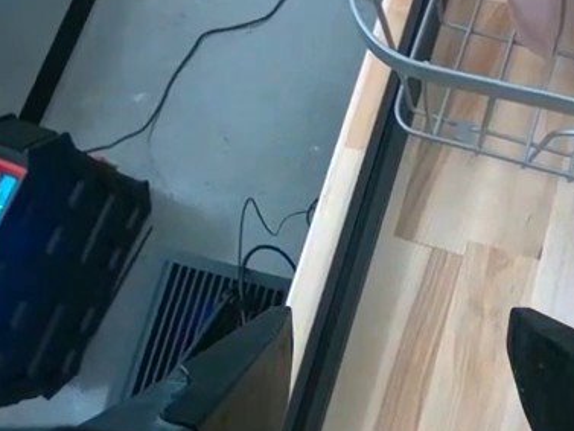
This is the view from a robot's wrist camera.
the point at (x=210, y=122) camera depth	130.9 centimeters
the point at (x=527, y=142) / the point at (x=110, y=207) distance	100.4 centimeters
the point at (x=527, y=142) depth (from camera)	28.9 centimeters
the point at (x=200, y=54) camera range	136.7 centimeters
